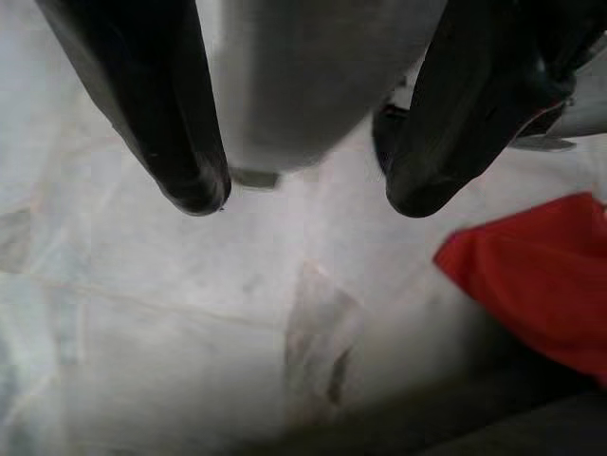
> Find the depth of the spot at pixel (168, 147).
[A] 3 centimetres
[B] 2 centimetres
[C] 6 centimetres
C
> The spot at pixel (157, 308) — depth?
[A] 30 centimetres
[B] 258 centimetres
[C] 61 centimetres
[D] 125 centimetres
C
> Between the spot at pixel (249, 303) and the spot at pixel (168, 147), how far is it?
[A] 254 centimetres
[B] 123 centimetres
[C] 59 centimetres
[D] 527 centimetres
C
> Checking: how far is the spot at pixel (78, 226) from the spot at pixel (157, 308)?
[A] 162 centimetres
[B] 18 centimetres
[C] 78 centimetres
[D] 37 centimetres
B
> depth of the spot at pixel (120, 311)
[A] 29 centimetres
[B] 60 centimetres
B
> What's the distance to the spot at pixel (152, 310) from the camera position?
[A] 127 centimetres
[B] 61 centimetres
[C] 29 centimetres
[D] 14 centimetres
B
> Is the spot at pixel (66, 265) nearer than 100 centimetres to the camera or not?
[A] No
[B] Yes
B
